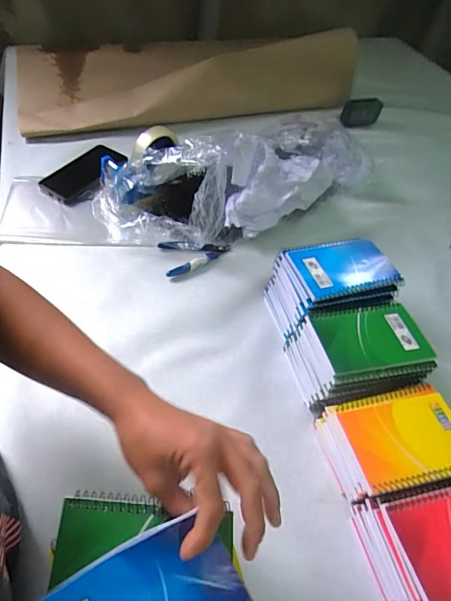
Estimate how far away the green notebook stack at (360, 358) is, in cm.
47.7
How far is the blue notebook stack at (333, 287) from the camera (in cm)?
52.7
